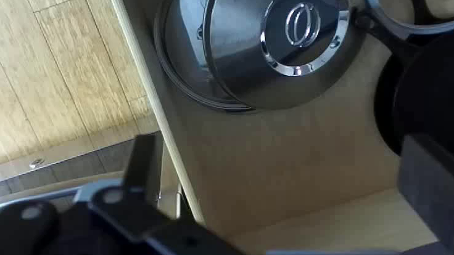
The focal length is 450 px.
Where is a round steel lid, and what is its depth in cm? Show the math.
Location: (281, 37)
Opposite edges: (206, 12), (352, 12)
Apparent size = 352 - 206 = 146 px
Physical size ~ 20.5 cm
Depth = focal length * physical size / apparent size = 450 * 20.5 / 146 = 63.2 cm
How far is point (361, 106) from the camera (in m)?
0.710
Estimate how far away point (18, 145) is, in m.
1.311
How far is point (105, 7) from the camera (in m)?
1.190
